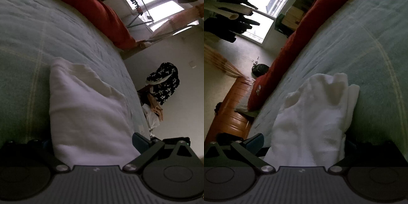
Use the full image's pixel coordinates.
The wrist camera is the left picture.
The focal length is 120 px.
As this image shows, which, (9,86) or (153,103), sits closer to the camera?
(9,86)

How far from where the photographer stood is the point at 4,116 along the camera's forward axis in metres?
0.079

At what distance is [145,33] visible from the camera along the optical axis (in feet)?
5.228

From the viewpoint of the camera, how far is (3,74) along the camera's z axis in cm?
8.9

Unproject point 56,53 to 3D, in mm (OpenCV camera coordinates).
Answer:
(-79, -84, 180)

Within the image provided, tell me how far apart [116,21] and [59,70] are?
2.160ft

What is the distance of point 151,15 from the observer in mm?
1541

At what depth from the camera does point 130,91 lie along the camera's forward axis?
1.597 ft

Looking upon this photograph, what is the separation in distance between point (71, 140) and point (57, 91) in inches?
2.19

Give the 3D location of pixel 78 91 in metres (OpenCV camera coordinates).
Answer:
(-0.029, -0.013, 0.140)

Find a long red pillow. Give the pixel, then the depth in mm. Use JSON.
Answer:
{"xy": [105, 20], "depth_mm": 533}

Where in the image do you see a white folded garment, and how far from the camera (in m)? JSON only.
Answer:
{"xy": [85, 110], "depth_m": 0.134}

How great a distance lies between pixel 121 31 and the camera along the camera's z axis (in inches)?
25.68

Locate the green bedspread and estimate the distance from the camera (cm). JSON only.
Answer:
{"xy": [11, 70], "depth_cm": 10.0}

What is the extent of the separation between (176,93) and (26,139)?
151.0 cm

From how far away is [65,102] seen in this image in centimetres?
12.0

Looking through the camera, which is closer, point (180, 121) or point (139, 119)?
point (139, 119)

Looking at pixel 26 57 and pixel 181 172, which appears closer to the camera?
pixel 181 172

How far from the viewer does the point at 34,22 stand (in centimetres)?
16.1

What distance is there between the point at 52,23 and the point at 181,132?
5.062 ft
